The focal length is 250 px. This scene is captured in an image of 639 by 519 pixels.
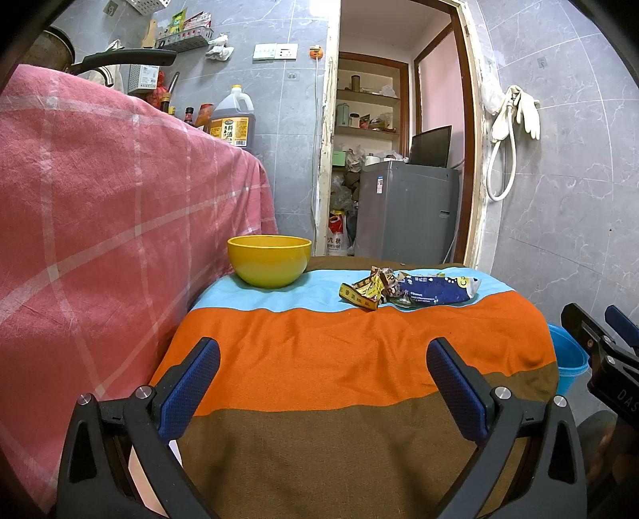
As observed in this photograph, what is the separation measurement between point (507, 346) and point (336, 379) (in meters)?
0.200

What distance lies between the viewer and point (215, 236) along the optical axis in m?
0.371

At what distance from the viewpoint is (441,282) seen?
0.320 metres

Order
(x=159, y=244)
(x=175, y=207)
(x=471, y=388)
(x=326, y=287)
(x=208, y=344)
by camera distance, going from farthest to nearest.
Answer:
(x=326, y=287) > (x=175, y=207) > (x=159, y=244) > (x=208, y=344) > (x=471, y=388)

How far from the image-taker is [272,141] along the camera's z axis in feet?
2.532

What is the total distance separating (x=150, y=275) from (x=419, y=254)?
1.339 meters

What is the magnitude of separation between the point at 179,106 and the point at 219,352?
103.0cm

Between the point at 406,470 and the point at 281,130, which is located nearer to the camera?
the point at 406,470

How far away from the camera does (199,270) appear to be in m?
0.326

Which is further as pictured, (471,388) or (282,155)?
(282,155)

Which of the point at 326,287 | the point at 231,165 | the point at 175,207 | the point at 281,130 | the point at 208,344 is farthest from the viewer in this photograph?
the point at 281,130

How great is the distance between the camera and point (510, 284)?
822 millimetres

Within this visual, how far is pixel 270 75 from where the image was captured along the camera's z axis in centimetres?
68.5

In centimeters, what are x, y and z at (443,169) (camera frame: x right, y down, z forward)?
(69.1, -56.1, 117.6)

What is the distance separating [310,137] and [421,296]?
2.324 feet

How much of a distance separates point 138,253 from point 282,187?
2.318 ft

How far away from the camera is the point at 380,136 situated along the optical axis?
1.935 m

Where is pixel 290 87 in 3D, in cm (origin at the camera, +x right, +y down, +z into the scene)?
(-11.2, -66.1, 70.9)

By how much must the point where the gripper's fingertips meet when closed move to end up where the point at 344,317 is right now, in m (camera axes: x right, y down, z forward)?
(0.027, 0.020, 0.139)

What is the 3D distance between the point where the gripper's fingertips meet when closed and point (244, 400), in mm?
86

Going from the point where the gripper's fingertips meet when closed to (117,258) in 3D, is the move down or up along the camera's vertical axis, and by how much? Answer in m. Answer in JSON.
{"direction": "up", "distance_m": 0.043}

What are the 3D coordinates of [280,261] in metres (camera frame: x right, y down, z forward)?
(-0.056, -0.011, 0.333)

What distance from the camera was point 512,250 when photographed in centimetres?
81.4

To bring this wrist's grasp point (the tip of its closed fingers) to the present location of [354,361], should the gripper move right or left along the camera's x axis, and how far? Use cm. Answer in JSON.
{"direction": "right", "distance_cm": 3.0}

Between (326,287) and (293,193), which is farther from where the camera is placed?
(293,193)

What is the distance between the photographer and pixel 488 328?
9.27 inches

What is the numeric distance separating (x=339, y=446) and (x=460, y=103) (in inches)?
67.09
